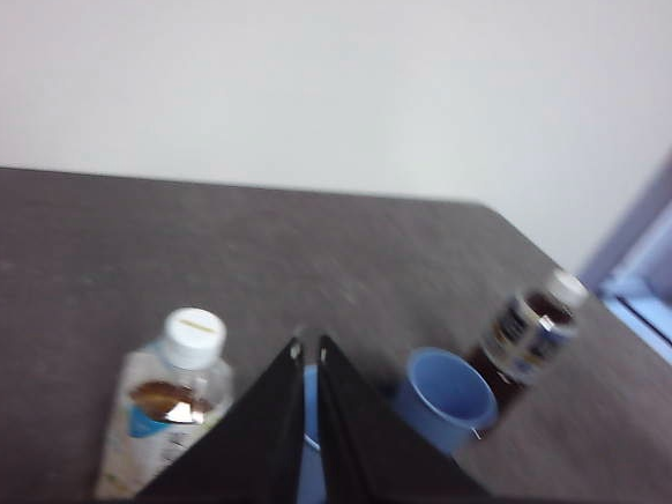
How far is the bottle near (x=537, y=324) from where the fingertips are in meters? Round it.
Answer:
Approximately 0.45 m.
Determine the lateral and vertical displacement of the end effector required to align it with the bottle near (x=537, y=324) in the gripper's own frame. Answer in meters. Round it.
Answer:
Right: 0.22 m, down: 0.19 m.
